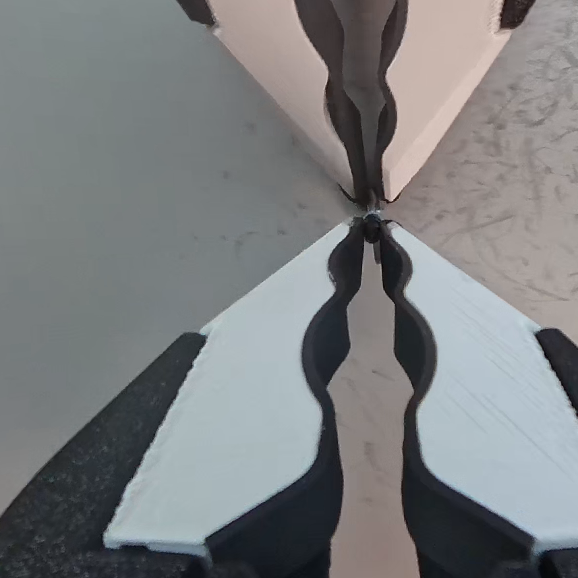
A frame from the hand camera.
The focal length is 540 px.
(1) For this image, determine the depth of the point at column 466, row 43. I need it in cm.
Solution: 10.5
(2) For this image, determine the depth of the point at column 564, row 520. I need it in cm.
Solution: 6.1
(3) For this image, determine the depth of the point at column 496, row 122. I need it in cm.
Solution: 15.0
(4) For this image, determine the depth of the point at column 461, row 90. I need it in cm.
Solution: 11.5
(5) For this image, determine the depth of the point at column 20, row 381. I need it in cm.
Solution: 20.6
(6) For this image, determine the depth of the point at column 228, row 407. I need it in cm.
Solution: 8.4
